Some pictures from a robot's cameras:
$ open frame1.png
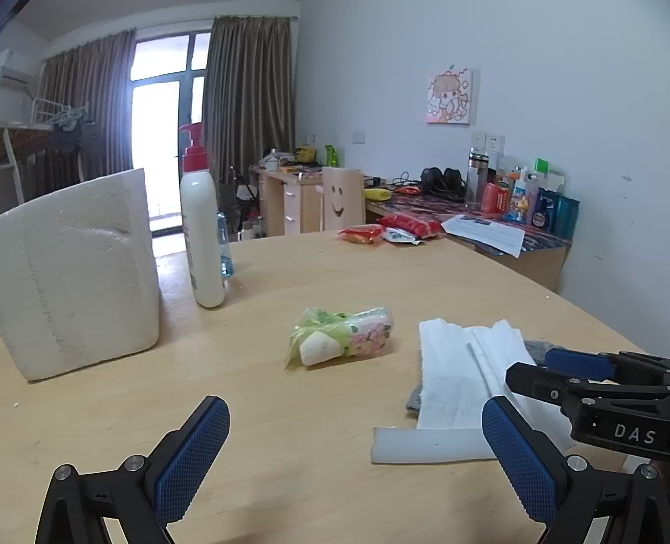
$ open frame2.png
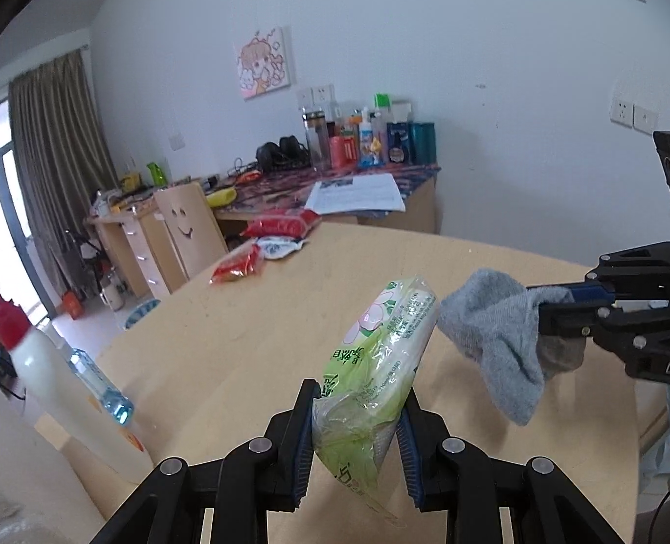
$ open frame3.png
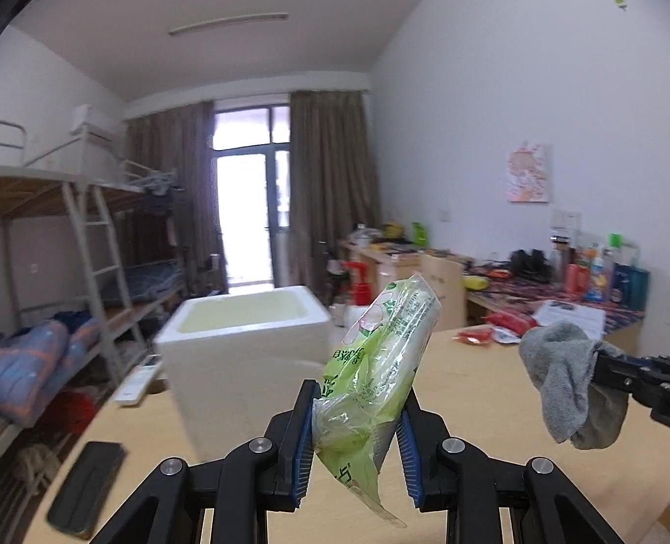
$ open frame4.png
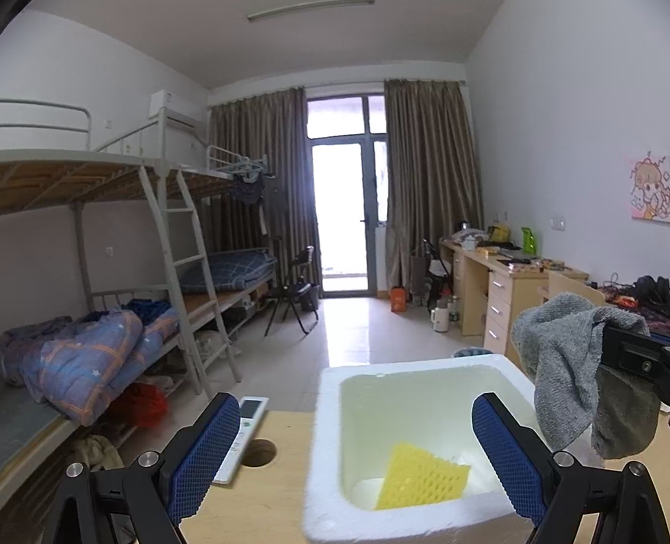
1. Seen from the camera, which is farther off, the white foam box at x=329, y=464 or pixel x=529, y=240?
Pixel x=529, y=240 is further away.
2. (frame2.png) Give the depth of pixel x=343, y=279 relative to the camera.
14.6 inches or so.
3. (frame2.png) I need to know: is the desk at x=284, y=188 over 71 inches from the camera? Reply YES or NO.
NO
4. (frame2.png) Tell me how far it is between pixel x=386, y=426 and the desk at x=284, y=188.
Best guess: 32.6 inches.
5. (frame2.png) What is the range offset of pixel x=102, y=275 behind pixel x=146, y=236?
by 28.0 inches
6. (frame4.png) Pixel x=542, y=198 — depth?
Its depth is about 71.8 inches.
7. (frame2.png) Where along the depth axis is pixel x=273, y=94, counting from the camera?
It's about 45.3 inches away.
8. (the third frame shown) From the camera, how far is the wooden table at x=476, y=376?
The depth is 17.2 inches.
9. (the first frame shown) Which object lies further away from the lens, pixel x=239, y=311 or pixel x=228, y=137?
Farther: pixel x=228, y=137
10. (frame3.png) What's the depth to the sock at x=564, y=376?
Depth: 5.1 inches.
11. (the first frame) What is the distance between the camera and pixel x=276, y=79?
About 119.0 inches.
